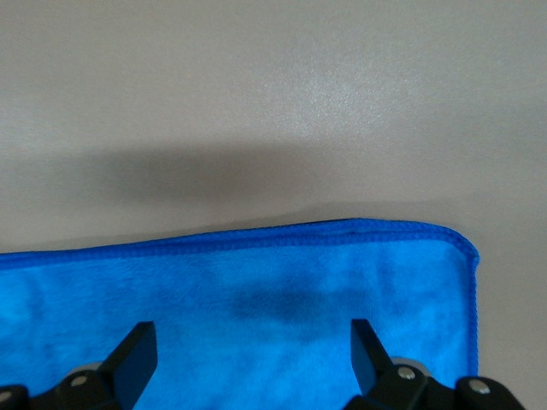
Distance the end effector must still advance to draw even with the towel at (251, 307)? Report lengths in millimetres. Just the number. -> 23
